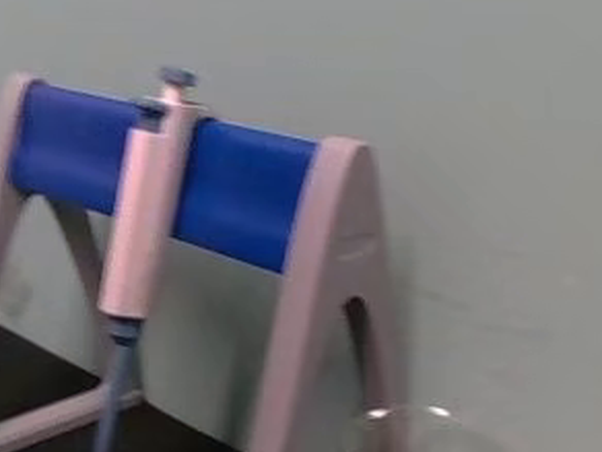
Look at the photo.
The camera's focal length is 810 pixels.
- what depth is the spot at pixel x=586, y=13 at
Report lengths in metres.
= 0.401
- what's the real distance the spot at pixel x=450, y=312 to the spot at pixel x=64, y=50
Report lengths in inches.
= 15.9
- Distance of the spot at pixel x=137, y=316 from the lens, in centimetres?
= 46.0
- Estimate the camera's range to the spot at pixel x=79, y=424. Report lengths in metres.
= 0.663
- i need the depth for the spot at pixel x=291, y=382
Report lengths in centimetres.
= 40.4
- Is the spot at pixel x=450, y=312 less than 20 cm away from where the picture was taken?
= No.
